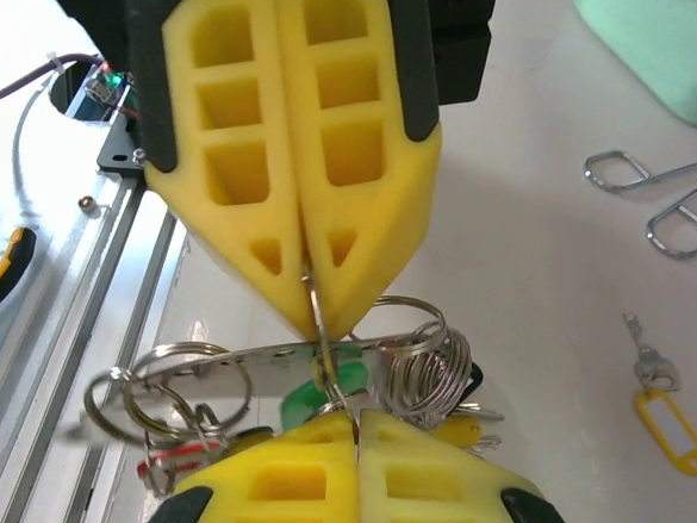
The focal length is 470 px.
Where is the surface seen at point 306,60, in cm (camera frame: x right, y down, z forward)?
(-0.7, -3.4, 7.9)

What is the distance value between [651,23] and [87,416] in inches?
20.31

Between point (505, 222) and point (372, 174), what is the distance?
273mm

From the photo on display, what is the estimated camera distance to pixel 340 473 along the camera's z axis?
0.220ft

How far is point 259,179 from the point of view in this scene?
0.273 ft

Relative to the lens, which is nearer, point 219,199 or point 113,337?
point 219,199

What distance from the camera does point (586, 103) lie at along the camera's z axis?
16.11 inches

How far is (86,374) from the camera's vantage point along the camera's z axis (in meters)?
0.266

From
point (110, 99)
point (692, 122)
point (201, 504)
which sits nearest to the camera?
point (201, 504)

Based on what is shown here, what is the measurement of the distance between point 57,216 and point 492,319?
30.2cm

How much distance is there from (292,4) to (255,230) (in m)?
0.039

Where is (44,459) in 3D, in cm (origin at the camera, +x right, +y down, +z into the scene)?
(-15.9, 10.4, 24.2)

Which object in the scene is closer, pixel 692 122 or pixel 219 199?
pixel 219 199

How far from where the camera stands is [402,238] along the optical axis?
0.275 feet

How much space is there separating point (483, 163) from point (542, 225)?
6.8 centimetres

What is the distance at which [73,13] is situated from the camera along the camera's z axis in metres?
0.105

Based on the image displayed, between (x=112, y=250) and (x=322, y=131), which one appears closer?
(x=322, y=131)

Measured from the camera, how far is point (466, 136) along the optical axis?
38.1cm

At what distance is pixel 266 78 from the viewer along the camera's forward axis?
0.078 meters

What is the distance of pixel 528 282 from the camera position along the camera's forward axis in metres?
0.309

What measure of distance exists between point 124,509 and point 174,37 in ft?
0.776

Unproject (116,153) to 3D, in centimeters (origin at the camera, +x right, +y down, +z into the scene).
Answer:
(-17.3, -8.1, 34.9)

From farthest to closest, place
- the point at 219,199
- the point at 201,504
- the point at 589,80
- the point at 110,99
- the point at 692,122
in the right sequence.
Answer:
the point at 589,80 → the point at 692,122 → the point at 110,99 → the point at 219,199 → the point at 201,504
